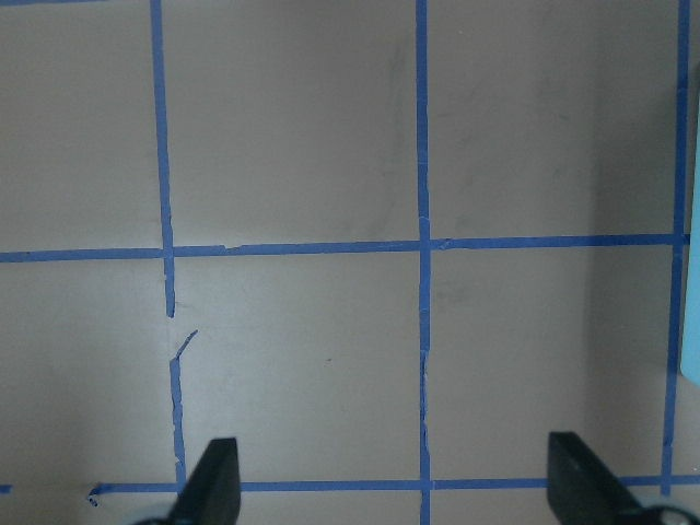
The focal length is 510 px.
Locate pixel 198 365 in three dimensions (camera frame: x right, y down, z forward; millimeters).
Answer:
(-152, 102, 502)

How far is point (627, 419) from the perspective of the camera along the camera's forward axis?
0.497m

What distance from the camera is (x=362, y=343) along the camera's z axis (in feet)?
1.624

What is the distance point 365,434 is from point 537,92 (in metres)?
0.364

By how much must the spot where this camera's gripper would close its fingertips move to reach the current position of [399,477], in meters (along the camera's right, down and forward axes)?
(0.036, 0.157, 0.349)

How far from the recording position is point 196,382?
504 mm

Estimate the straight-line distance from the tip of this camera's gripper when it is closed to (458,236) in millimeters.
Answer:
343

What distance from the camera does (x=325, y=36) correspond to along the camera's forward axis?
18.29 inches

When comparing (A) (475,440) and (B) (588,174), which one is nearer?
(B) (588,174)

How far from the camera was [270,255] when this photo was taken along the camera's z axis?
488 millimetres

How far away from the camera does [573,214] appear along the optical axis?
0.476 m

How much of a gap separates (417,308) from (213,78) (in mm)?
289

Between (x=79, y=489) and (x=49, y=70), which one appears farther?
(x=79, y=489)

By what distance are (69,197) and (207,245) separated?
0.459ft

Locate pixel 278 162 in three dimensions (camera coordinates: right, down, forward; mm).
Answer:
(-69, -94, 478)

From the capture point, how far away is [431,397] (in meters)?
0.499

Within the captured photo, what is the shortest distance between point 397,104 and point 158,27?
0.760 feet

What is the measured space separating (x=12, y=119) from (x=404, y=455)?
0.498 meters

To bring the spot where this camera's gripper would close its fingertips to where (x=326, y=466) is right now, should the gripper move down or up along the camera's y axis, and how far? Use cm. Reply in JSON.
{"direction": "down", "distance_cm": 14.7}

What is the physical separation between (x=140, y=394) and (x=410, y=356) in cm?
27.1

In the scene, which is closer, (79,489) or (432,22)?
(432,22)

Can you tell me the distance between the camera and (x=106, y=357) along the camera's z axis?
1.651 feet

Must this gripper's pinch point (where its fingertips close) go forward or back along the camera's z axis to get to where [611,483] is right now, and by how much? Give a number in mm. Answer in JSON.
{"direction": "back", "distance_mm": 45}

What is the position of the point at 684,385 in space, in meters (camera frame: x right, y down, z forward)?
(0.322, 0.119, 0.491)

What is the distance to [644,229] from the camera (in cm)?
47.6
